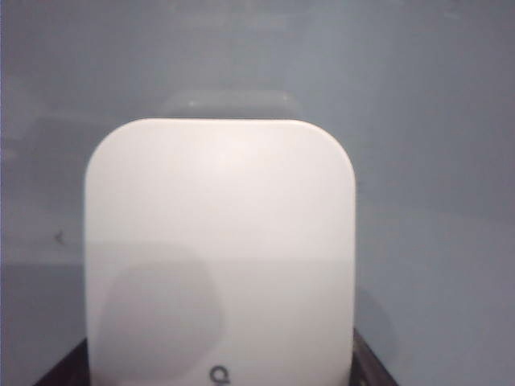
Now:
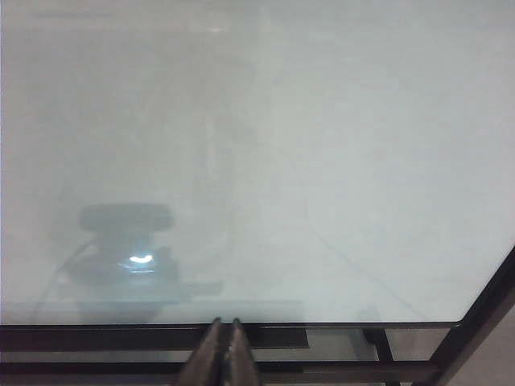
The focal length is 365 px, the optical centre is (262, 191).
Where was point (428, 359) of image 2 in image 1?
out of view
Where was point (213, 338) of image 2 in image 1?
on the gripper
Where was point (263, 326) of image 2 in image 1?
out of view
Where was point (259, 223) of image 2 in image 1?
out of view
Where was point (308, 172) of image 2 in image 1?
out of view
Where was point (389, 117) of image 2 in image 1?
out of view
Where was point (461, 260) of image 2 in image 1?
out of view
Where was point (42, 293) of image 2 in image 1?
out of view
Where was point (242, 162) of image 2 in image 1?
out of view
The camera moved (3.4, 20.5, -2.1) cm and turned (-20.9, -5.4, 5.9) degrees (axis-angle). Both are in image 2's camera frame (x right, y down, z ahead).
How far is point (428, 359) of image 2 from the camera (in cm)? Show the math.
In image 1: out of view, so can't triangulate
Depth by eye ≈ 64.9 cm
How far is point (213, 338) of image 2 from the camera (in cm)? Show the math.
In image 1: it moves with the camera, so can't triangulate
Depth by eye ≈ 9.1 cm
